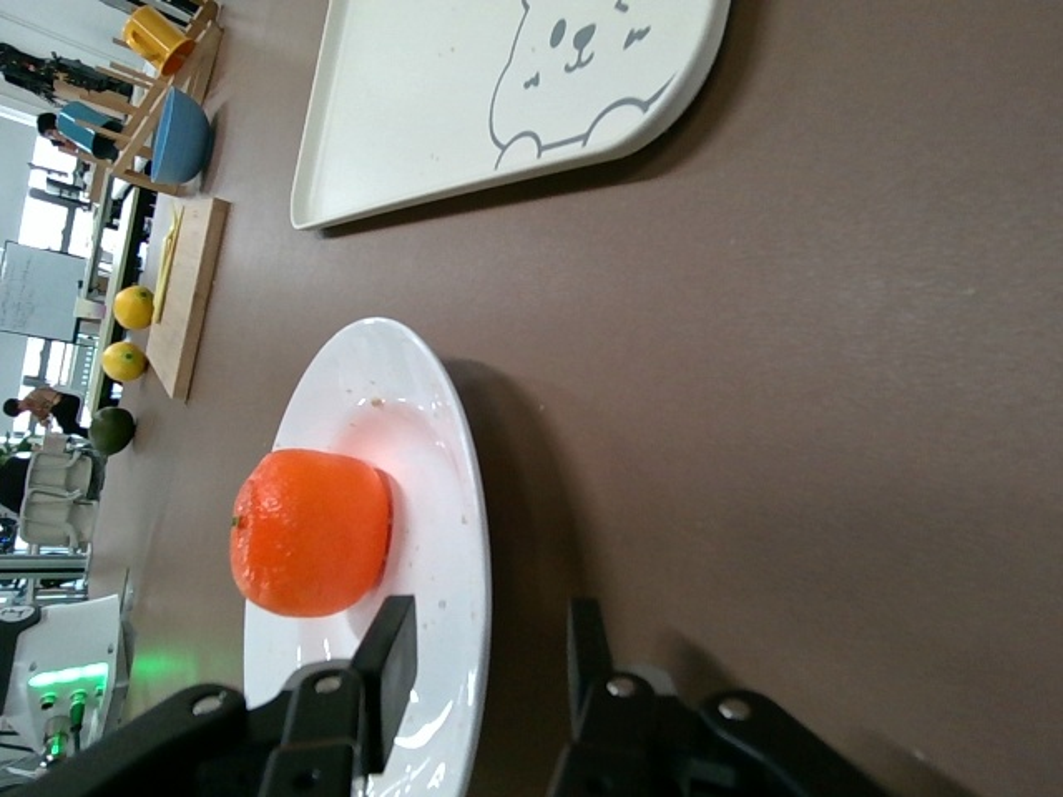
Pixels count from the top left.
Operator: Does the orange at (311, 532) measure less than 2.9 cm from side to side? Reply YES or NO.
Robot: NO
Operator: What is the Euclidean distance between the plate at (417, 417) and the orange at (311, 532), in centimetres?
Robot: approx. 6.3 cm
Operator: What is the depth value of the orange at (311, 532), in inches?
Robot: approx. 10.3 in
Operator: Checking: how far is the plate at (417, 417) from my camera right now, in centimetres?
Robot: approx. 26.4 cm
